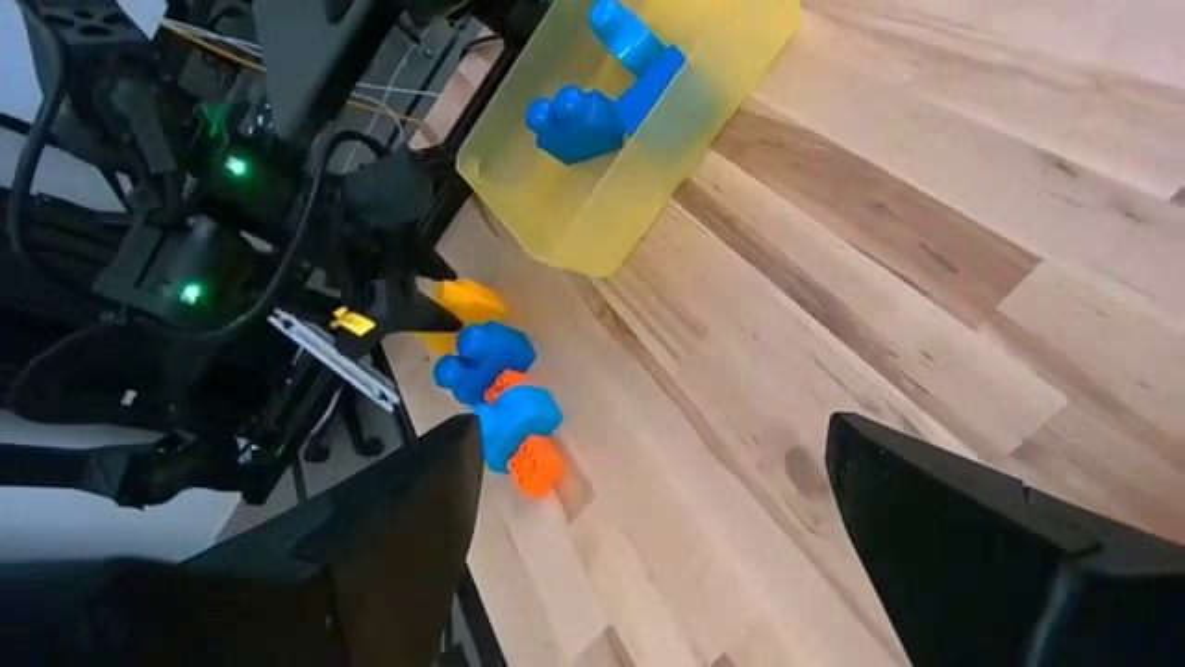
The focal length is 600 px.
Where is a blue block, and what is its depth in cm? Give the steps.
Position in the image: (495, 349)
Edge pixels: (456, 399), (512, 328)
Size in the image = sqrt((512 - 456)^2 + (399 - 328)^2) = 90 px
Real size ≈ 7.1 cm
Depth = focal length * real size / size in the image = 600 * 7.1 / 90 = 47.3 cm
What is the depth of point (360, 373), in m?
0.62
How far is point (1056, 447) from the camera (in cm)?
25.8
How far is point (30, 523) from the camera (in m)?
2.44
